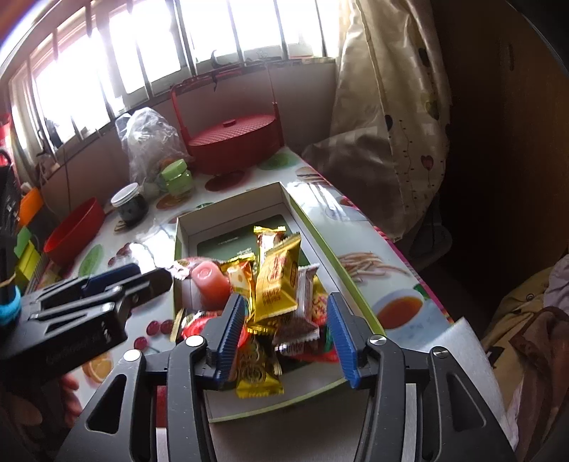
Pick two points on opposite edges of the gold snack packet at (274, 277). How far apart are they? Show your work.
True size: about 2.9 cm
Opposite edges: (257, 277), (296, 279)
Size in the image = sqrt((296 - 257)^2 + (279 - 277)^2) = 39 px
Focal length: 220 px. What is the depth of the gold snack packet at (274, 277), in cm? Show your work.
Depth = focal length * true size / size in the image = 220 * 2.9 / 39 = 16.4 cm
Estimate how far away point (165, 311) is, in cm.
20.9
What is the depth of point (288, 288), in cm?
14.9
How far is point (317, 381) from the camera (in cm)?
13.9
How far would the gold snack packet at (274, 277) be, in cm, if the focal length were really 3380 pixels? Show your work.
Depth = focal length * true size / size in the image = 3380 * 2.9 / 39 = 251.3 cm
